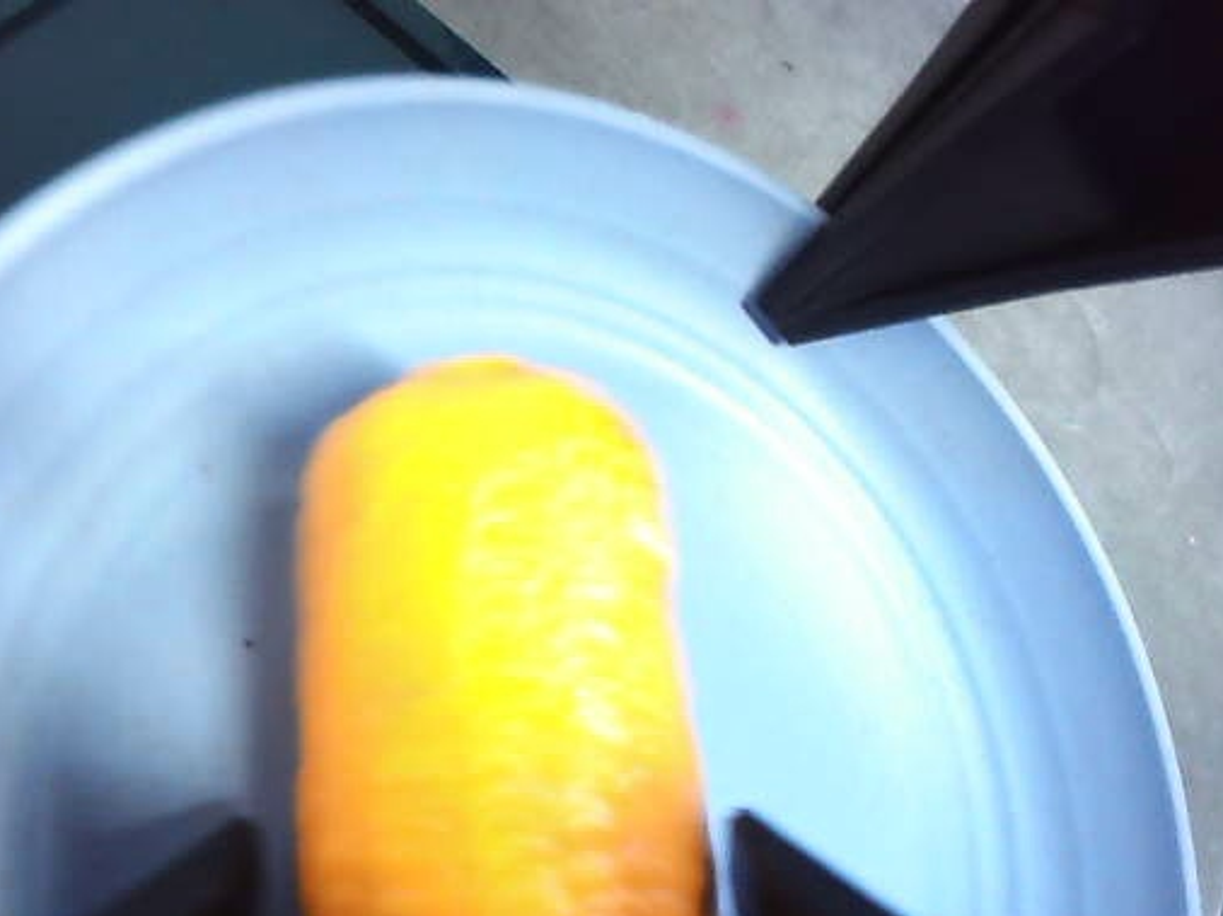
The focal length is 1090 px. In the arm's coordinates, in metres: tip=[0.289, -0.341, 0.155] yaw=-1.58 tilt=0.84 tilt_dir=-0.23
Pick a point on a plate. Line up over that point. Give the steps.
Plate: at (3, 658)
Going straight down, the gripper lands at: (505, 845)
Error right in the picture ≈ -0.058 m
Error up in the picture ≈ 0.023 m
Picture right, in the arm's axes = (cos(yaw), sin(yaw)) = (cos(-1.58), sin(-1.58)) = (-0.009, -1.000)
Picture up, in the arm's axes = (-sin(yaw), cos(yaw)) = (1.000, -0.009)
Move = error right × picture right + error up × picture up = -0.058 × (-0.009, -1.000) + 0.023 × (1.000, -0.009) = (0.024, 0.058) m
New position = tip + move = (0.289, -0.341) + (0.024, 0.058) = (0.313, -0.283) m
Length of the move = √(0.024² + 0.058²) = 0.063 m
Lined up before moving (within 0.02 m)? 0.063 ≥ 0.02, so no
